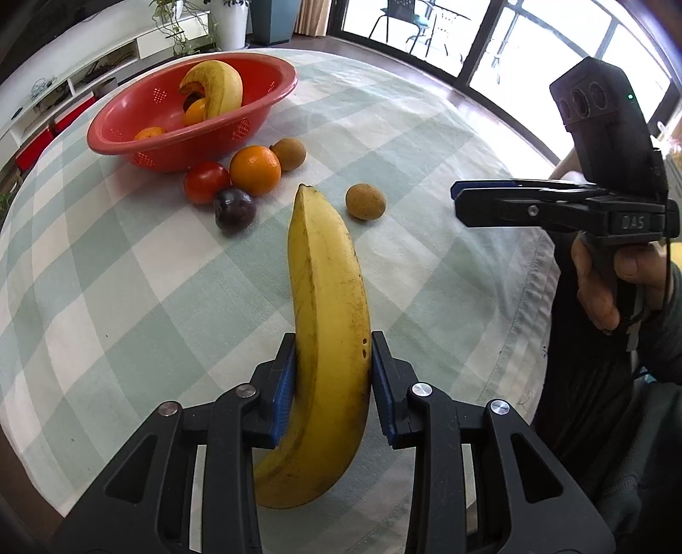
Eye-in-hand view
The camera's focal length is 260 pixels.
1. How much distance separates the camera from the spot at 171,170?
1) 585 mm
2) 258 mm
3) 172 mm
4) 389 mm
3
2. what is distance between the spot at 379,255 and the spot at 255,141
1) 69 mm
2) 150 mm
2
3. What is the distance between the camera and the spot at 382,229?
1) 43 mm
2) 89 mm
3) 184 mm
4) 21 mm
3
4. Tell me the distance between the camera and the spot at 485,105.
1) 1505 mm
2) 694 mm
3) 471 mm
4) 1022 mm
1
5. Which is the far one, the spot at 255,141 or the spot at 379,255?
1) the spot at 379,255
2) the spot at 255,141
2
